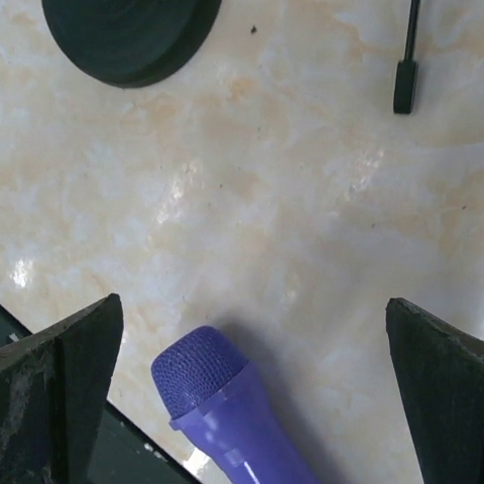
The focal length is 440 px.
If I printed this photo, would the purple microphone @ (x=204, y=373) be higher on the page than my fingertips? no
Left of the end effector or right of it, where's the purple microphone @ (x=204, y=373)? left
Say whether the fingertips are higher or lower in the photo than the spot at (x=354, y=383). higher
